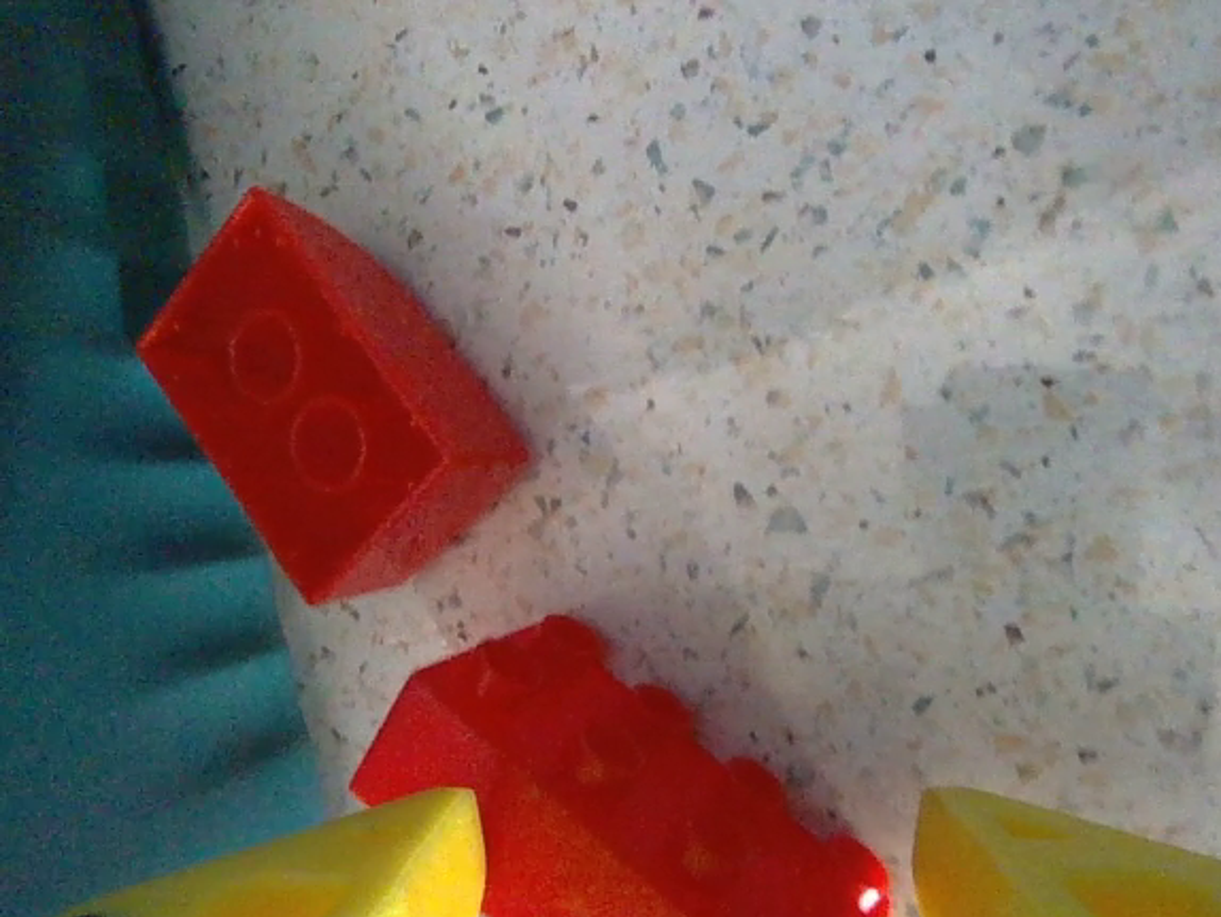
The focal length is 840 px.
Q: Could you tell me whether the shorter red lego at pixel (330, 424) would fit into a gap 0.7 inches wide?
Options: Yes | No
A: No
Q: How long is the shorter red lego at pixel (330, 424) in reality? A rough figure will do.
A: 2 inches
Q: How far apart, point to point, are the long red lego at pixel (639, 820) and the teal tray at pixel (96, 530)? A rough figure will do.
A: 3 inches
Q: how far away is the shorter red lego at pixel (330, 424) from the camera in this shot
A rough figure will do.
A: 4 inches
